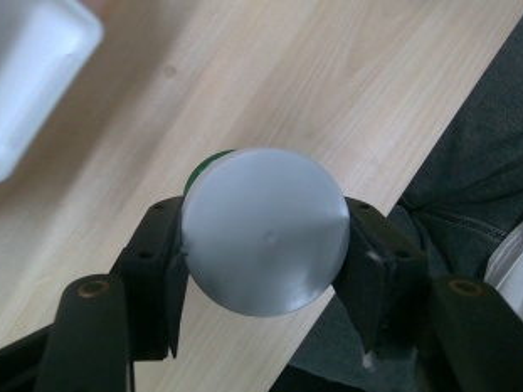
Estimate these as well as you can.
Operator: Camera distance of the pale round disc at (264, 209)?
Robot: 85mm
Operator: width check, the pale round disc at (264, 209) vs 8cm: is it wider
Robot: No
